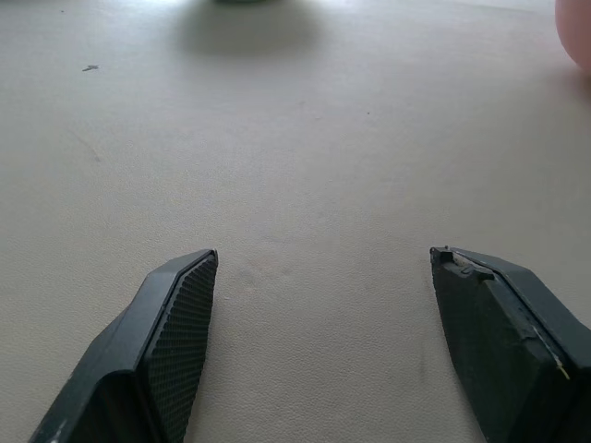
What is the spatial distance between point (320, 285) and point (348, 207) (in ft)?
0.111

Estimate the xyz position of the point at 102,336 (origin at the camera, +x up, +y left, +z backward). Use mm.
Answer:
(-20, 33, -64)

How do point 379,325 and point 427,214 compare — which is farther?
point 427,214

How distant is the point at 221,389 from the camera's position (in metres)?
0.088

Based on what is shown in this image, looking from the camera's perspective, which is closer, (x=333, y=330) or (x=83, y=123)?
(x=333, y=330)

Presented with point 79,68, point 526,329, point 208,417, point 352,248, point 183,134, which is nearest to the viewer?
point 526,329

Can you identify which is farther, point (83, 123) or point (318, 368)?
point (83, 123)

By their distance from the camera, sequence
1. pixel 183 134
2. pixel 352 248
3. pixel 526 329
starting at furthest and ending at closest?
pixel 183 134 > pixel 352 248 > pixel 526 329

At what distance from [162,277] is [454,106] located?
6.26 inches

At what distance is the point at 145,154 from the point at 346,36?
0.153 m

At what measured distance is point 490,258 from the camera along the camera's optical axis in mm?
82

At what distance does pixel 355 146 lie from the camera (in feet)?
0.496

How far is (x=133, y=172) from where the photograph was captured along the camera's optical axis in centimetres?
14.0

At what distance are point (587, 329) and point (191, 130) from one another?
0.143m

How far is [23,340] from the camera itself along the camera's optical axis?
0.094m

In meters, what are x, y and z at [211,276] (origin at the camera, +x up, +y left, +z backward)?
(-0.014, 0.021, -0.096)

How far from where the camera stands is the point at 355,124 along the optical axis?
0.533ft

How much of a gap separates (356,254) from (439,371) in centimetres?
4.0

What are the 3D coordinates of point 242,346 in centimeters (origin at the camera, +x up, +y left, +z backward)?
(-3.3, 1.3, -9.5)

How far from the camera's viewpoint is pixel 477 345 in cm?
7.5

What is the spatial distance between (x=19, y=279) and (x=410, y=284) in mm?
115

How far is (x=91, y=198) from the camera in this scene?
0.429ft

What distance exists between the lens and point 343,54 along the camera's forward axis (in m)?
0.211
